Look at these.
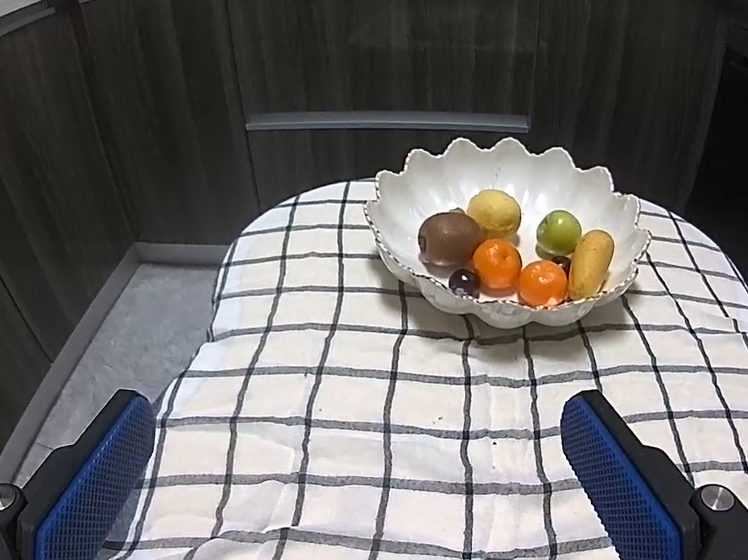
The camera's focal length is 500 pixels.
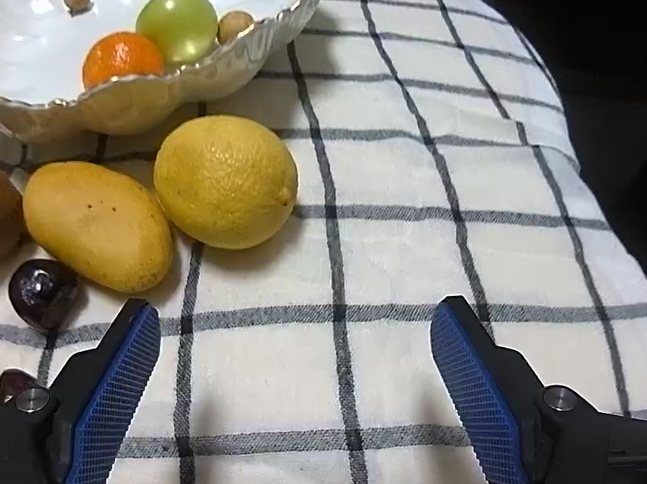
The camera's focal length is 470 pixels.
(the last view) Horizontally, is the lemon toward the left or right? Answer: Left
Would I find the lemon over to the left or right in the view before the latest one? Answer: Right
